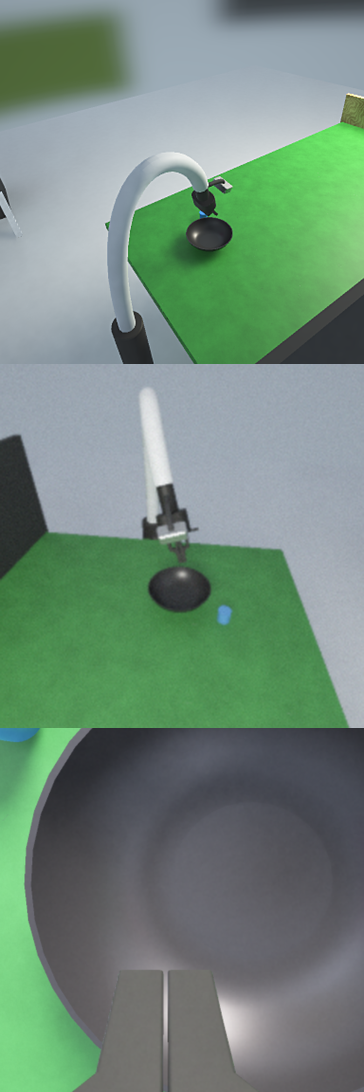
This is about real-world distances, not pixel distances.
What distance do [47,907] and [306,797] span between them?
11.4 centimetres

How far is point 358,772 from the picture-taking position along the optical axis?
7.72 inches

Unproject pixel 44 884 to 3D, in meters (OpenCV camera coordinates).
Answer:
(-0.056, -0.010, 0.208)

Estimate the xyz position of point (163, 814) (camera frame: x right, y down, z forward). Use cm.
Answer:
(-0.8, -4.2, 22.4)

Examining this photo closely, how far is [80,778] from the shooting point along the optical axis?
19.9 cm

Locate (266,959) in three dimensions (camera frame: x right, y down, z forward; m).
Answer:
(0.037, 0.022, 0.231)

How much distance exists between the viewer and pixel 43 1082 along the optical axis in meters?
0.28

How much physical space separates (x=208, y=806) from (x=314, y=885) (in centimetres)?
5.5

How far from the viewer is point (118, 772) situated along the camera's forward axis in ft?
0.68

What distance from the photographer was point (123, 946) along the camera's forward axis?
23.2cm

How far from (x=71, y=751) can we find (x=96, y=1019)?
0.11 metres

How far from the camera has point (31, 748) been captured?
0.24m

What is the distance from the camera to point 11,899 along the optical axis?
0.26m

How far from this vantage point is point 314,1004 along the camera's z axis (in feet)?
0.73

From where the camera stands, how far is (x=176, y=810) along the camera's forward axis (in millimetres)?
224

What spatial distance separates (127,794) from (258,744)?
0.184 feet
